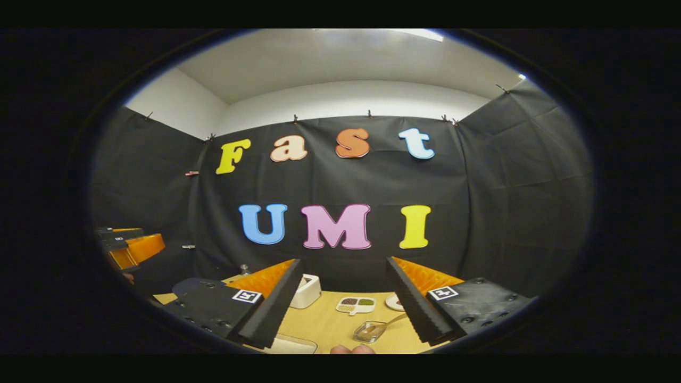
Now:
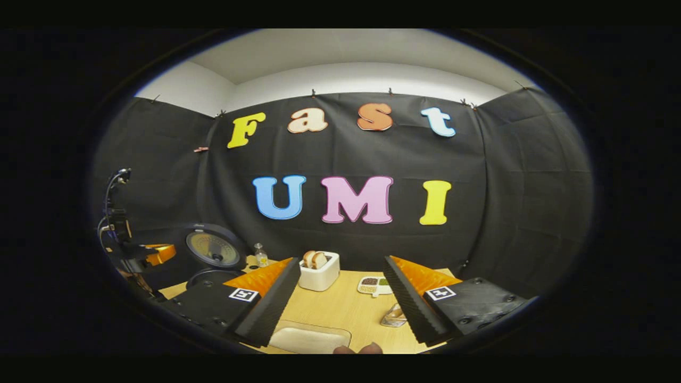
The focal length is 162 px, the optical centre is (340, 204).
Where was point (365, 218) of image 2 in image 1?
[344, 244]
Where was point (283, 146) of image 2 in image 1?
[266, 174]
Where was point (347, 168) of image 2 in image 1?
[326, 197]
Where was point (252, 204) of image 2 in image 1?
[239, 228]
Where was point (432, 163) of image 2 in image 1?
[410, 187]
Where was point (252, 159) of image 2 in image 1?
[238, 186]
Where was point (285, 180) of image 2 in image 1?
[268, 207]
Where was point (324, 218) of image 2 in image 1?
[305, 244]
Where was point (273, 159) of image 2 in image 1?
[257, 187]
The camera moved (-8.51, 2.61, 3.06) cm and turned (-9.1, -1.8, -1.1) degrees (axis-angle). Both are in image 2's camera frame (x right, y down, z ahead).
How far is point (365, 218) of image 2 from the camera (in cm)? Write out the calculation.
In image 1: (344, 244)
Lens distortion: too large to triangulate
Depth: about 79.1 cm
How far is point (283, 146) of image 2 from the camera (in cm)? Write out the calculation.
In image 1: (266, 174)
Lens distortion: too large to triangulate
Depth: about 80.9 cm
